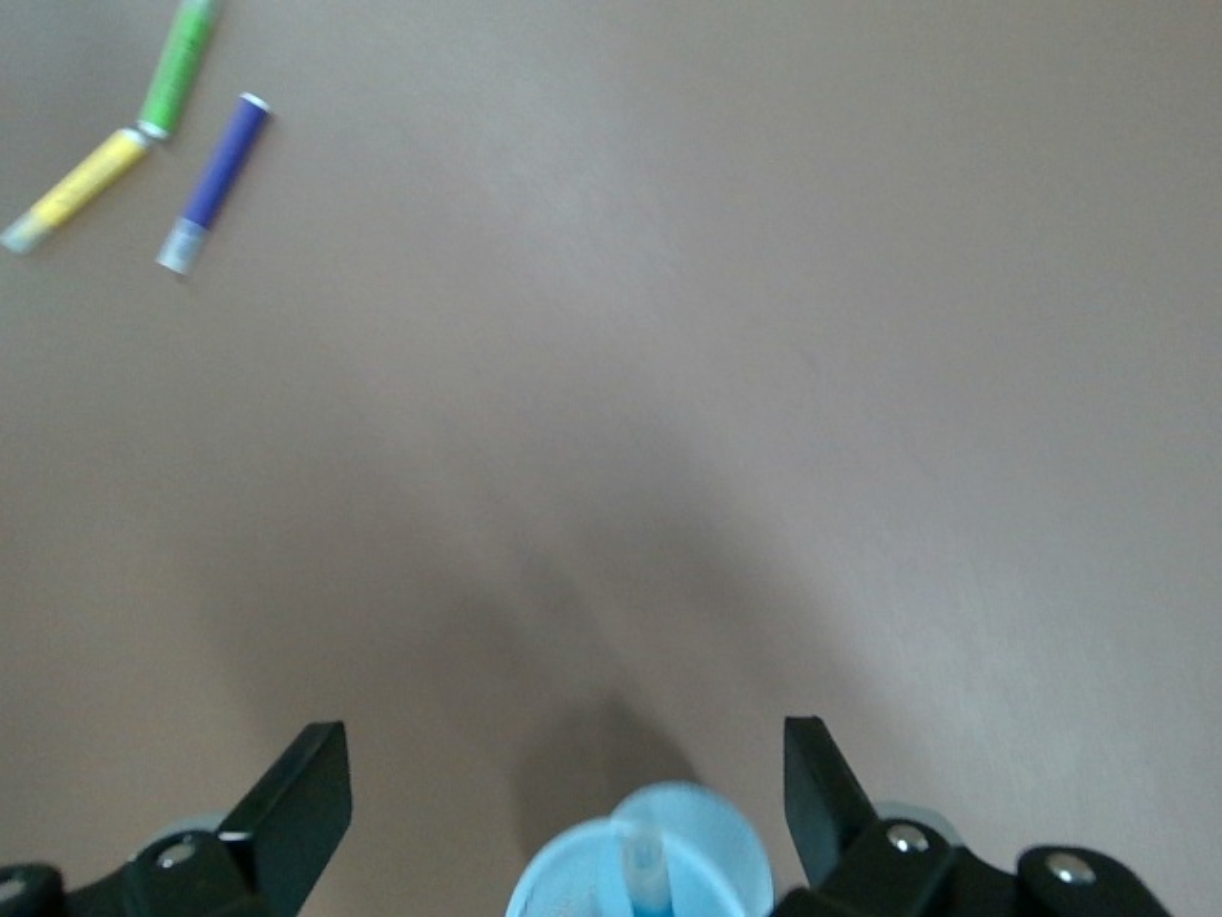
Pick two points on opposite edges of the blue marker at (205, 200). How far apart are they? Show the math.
Real span ≈ 13.2 cm
Edges: (170, 270), (257, 98)
Span in the image = √((257 − 170)² + (270 − 98)²) = 193 px
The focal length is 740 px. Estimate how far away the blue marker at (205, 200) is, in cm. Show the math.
Distance = focal length × real span ÷ span in the image = 740 × 13.2 ÷ 193 = 50.6 cm
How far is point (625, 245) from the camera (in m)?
0.407
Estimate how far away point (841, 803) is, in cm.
11.5
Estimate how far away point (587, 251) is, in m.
0.413
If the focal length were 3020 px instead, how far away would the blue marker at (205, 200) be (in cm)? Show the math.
Distance = focal length × real span ÷ span in the image = 3020 × 13.2 ÷ 193 = 206.5 cm
